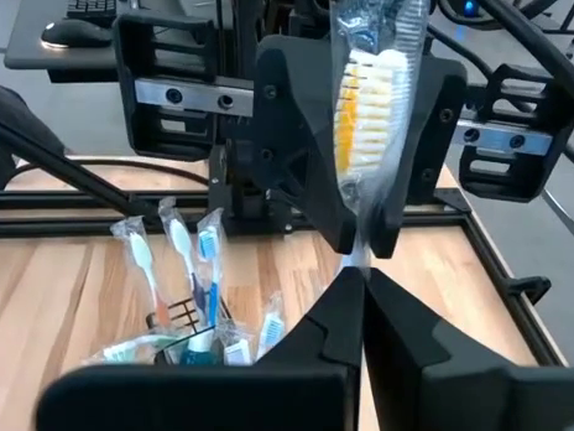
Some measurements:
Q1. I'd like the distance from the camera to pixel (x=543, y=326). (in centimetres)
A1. Pixel (x=543, y=326) sits 53 centimetres from the camera.

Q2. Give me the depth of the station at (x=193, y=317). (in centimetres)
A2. The distance from the camera to the station at (x=193, y=317) is 41 centimetres.

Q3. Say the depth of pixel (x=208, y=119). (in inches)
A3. The range from the camera to pixel (x=208, y=119) is 7 inches.

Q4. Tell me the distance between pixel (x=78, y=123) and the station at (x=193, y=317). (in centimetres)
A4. Pixel (x=78, y=123) and the station at (x=193, y=317) are 205 centimetres apart.

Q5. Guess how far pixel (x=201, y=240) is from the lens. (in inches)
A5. Pixel (x=201, y=240) has a depth from the camera of 14 inches.

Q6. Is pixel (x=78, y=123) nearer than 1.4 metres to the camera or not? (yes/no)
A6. No

